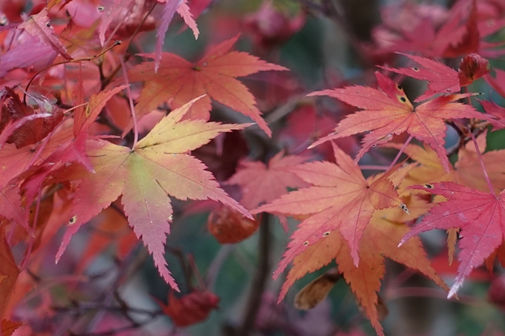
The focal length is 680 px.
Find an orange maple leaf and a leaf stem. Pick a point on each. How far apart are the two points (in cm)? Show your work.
Orange maple leaf: pixel (148, 179), depth ≈ 21.0 cm
Leaf stem: pixel (67, 62), depth ≈ 21.1 cm
Gap in the image plane ≈ 4.5 cm
Depth gap = 21.1 - 21.0 = 0.1 cm
Straight-line distance = sqrt(gap in the image plane^2 + depth gap^2) = sqrt(4.5^2 + 0.1^2) = 4.5 cm
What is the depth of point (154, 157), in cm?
21.2
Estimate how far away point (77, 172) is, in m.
0.21
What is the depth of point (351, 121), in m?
0.21
